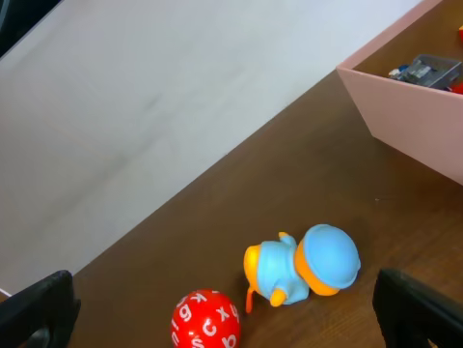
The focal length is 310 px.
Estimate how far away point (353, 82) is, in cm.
32.0
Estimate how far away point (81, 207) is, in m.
0.64
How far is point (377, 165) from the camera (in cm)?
34.9
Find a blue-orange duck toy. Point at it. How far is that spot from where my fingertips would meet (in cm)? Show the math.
Where the fingertips would meet: at (225, 285), depth ~ 9.5 cm
Blue-orange duck toy: at (288, 267), depth ~ 27.7 cm
Ahead = object depth - fingertip depth = 27.7 - 9.5 = 18.2 cm
Right of the fingertips ~ 5.4 cm
Down from the fingertips ~ 4.8 cm
Distance = sqrt(ahead**2 + right**2 + down**2) = sqrt(18.2**2 + 5.4**2 + 4.8**2) = 19.6 cm
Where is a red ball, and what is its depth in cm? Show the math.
Location: (204, 328)
Edge pixels: (172, 319), (238, 319)
Size in pixels = 238 - 172 = 66 px
Physical size ~ 5.9 cm
Depth = focal length * physical size / size in pixels = 310 * 5.9 / 66 = 27.7 cm
